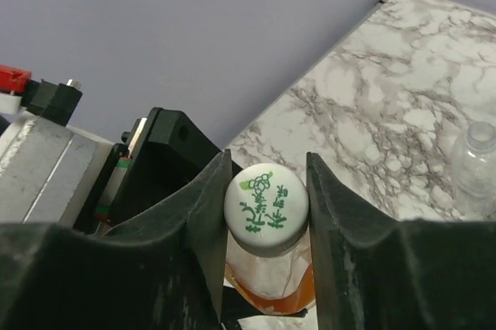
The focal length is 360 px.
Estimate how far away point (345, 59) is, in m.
0.771
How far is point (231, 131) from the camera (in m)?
0.800
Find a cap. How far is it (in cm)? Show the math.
Pixel: (267, 205)
Edge pixels: (266, 163), (266, 257)
Apparent size = 257 − 163 = 94 px
Physical size ≈ 3.0 cm
Distance from the camera = focal length × physical size ÷ apparent size = 360 × 3.0 ÷ 94 = 11.5 cm
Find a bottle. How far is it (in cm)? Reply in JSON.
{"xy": [480, 157], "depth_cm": 37.5}
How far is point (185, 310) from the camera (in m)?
0.078
